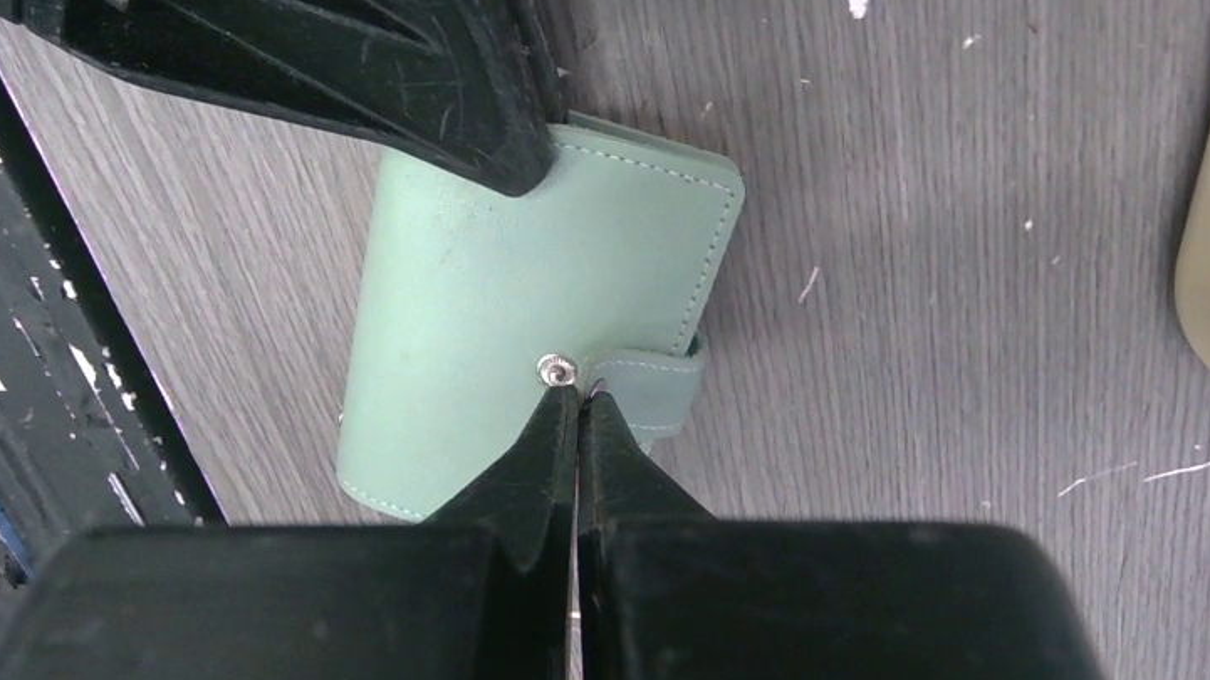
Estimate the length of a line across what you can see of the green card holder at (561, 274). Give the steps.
Real size ≈ 8.0 cm
Edges: (361, 297), (704, 349)
Apparent size = sqrt((704 - 361)^2 + (349 - 297)^2) = 347 px
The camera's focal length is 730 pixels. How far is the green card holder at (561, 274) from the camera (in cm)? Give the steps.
Depth = focal length * real size / apparent size = 730 * 8.0 / 347 = 16.8 cm
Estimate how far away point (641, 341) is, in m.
0.16
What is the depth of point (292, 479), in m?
0.21
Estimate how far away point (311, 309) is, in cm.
18.6
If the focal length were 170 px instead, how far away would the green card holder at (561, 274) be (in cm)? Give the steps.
Depth = focal length * real size / apparent size = 170 * 8.0 / 347 = 3.9 cm
